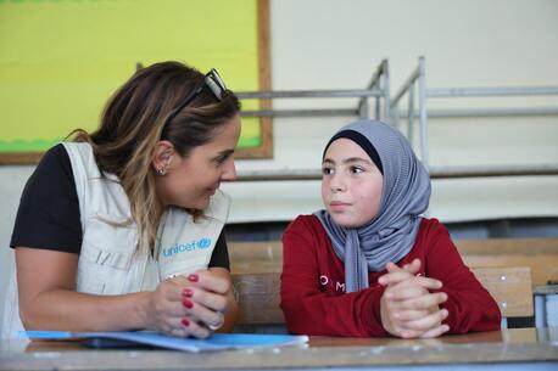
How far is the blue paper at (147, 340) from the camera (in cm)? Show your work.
Endpoints: (21, 334), (307, 342)
Real size ≈ 30.4 cm
Size in pixels = √((307 - 21)² + (342 - 334)²) = 286 px
Focal length ≈ 660 px
Depth = focal length × real size / size in pixels = 660 × 30.4 / 286 = 70.2 cm
